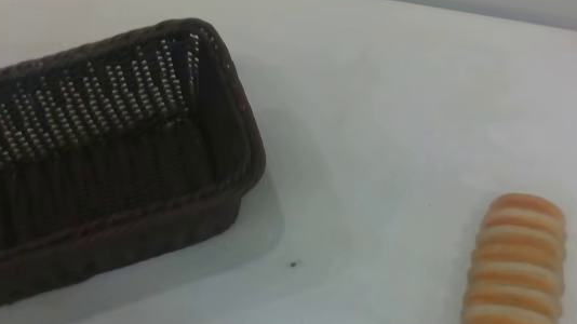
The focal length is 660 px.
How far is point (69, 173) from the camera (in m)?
0.585
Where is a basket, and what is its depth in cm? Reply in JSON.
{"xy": [91, 156], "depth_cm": 58.9}
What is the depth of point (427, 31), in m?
0.650
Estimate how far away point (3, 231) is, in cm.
55.4
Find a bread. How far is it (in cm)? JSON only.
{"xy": [511, 287], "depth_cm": 44.5}
